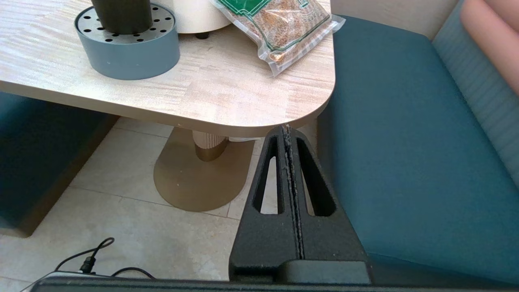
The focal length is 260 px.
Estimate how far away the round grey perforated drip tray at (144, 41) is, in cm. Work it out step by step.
Physical span ≈ 11.3 cm
Opposite edges: (83, 44), (178, 40)
Span in the image = sqrt((178 - 83)^2 + (44 - 40)^2) = 95 px
Distance from the camera = focal length * physical span / span in the image = 260 * 11.3 / 95 = 30.9 cm
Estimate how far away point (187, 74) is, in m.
0.353
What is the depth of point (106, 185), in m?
0.968
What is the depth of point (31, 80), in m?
0.309
